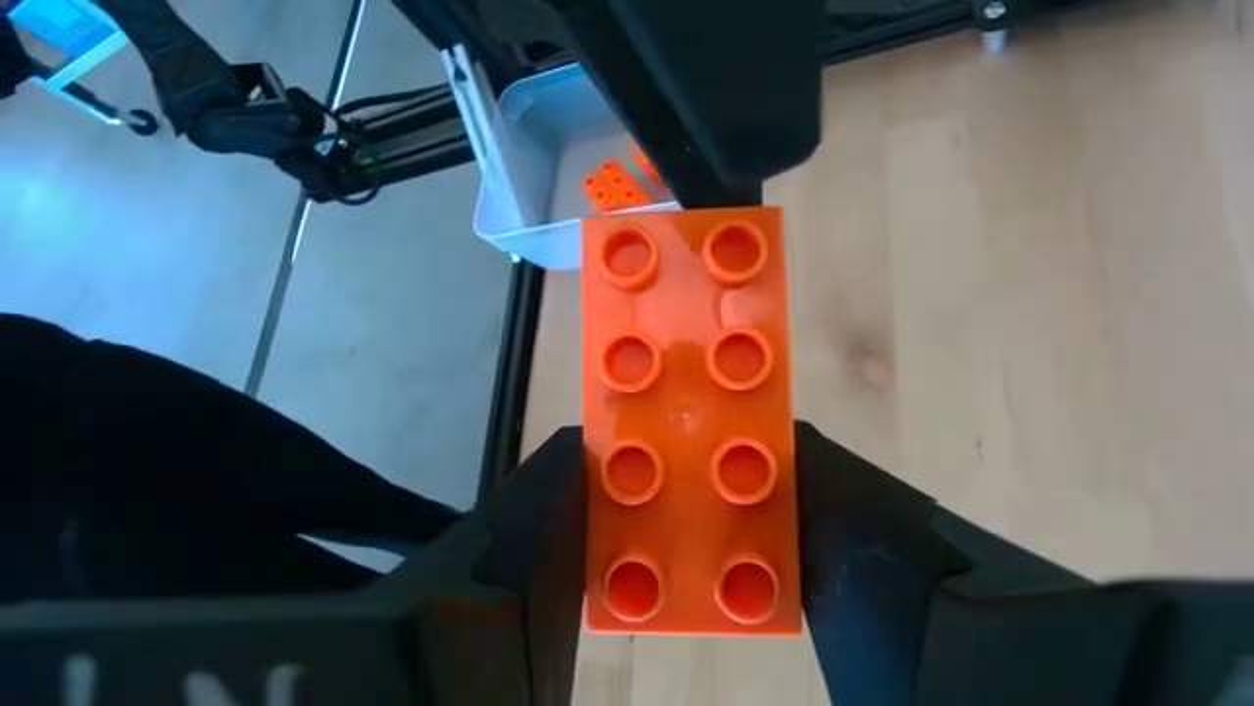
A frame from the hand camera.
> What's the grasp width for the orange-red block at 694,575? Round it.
About 3 cm, judging by the image.
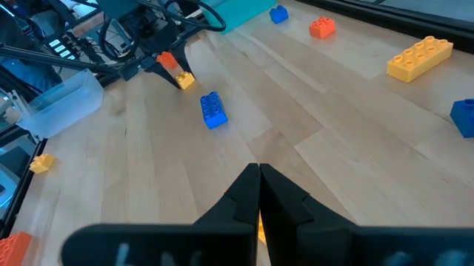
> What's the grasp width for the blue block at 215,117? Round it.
About 3 cm, judging by the image.
